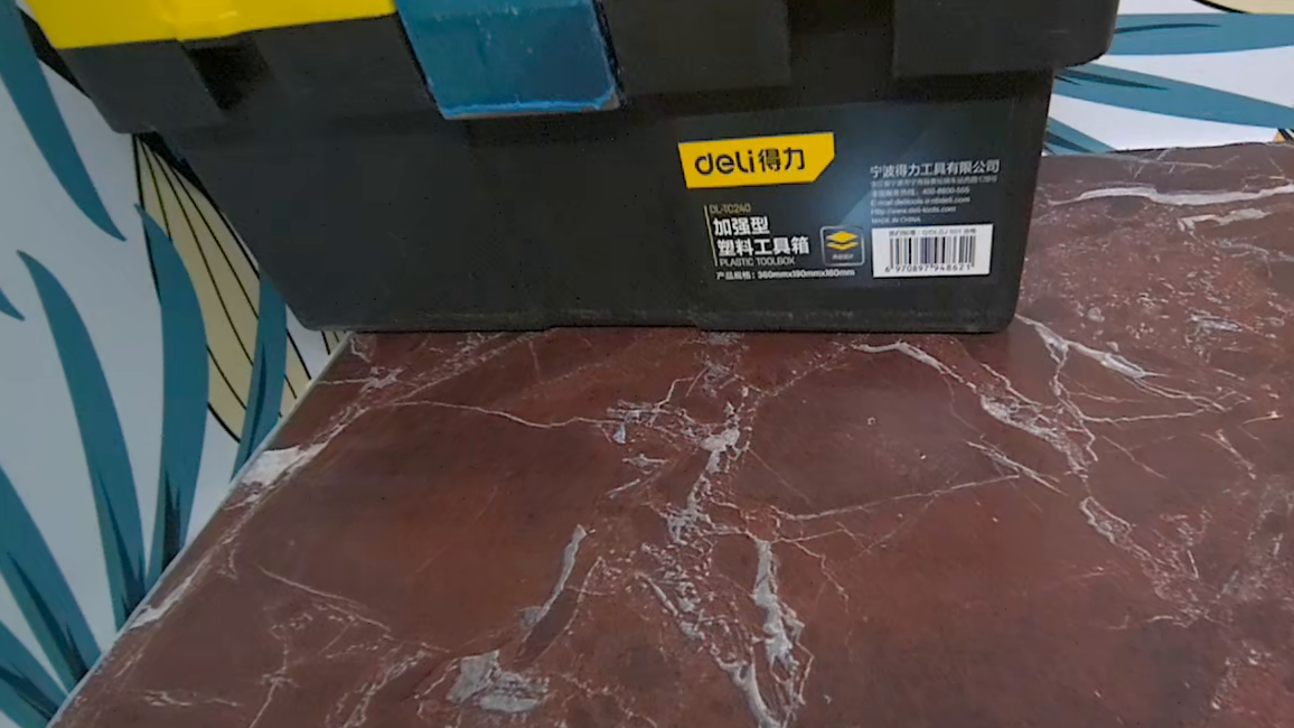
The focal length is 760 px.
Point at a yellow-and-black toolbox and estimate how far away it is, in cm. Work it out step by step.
Location: (612, 120)
Opposite edges: (57, 51), (1105, 51)
Size in pixels = 1105 - 57 = 1048 px
True size: about 34.3 cm
Distance = focal length * true size / size in pixels = 760 * 34.3 / 1048 = 24.9 cm
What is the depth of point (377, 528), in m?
0.271
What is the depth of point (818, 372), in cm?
29.8
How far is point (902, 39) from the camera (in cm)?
21.2
